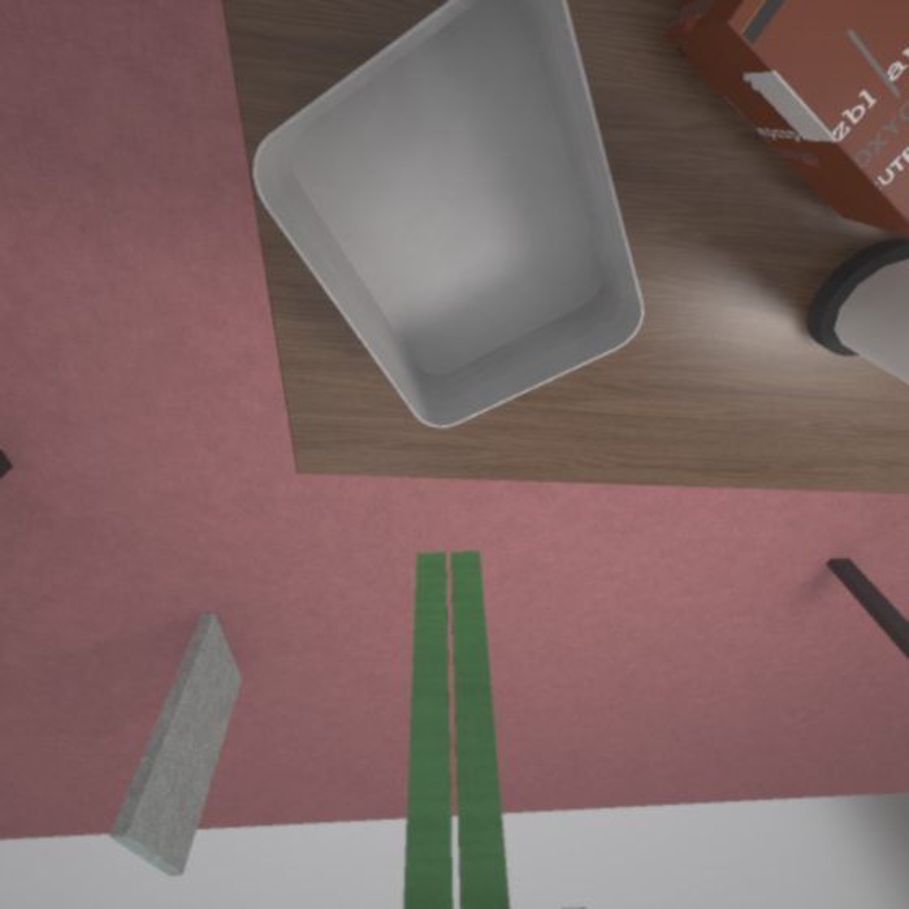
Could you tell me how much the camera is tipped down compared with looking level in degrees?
51 deg
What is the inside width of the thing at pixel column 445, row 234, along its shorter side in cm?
16.3 cm
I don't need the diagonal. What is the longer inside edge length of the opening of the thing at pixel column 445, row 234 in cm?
19.3 cm
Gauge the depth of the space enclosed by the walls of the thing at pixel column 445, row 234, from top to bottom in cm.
7.7 cm
